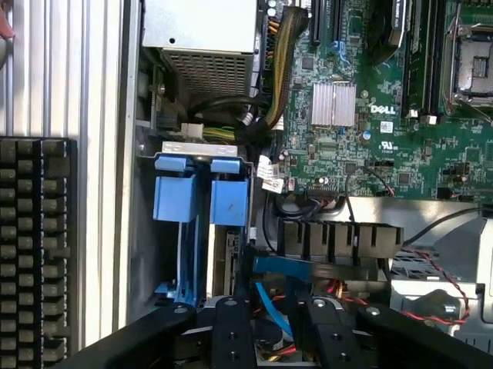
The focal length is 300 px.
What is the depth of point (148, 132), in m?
0.19
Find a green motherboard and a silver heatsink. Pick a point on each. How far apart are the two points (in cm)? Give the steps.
Green motherboard: at (428, 161), depth: about 32.2 cm
Silver heatsink: at (334, 99), depth: about 31.0 cm
Difference in the image plane: about 12.2 cm
Depth difference = 32.2 - 31.0 = 1.2 cm
Distance = sqrt(difference in the image plane^2 + depth difference^2) = sqrt(12.2^2 + 1.2^2) = 12.3 cm
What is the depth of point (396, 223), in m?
0.34
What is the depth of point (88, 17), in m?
0.33
